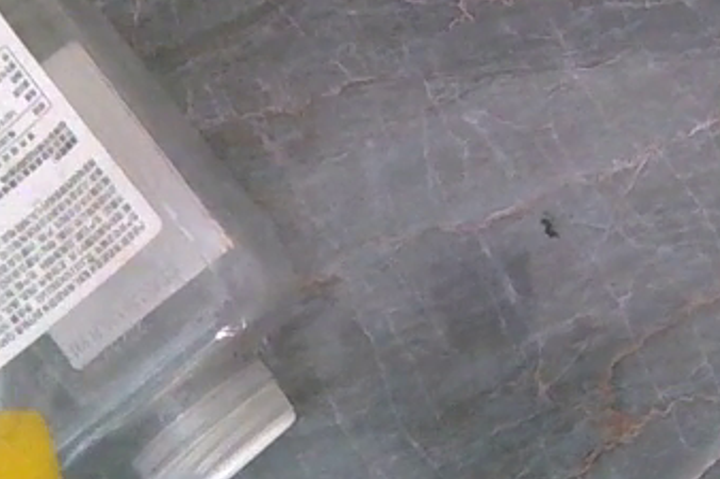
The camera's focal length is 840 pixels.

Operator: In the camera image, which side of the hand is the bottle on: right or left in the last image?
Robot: Left
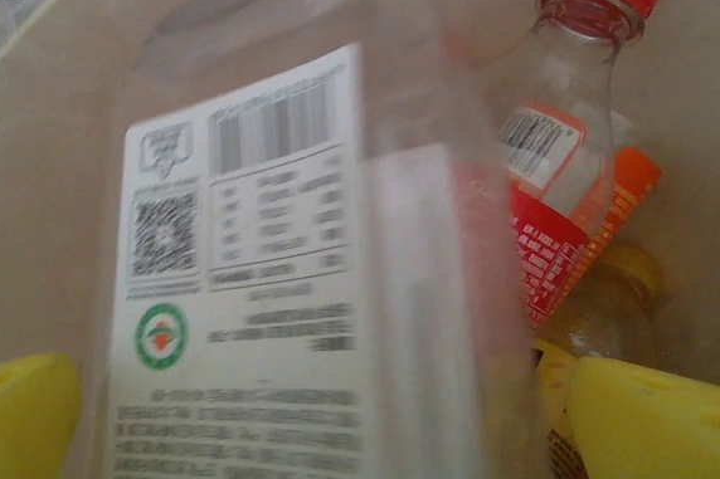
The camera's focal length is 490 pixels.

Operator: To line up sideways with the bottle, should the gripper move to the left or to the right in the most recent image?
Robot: Right
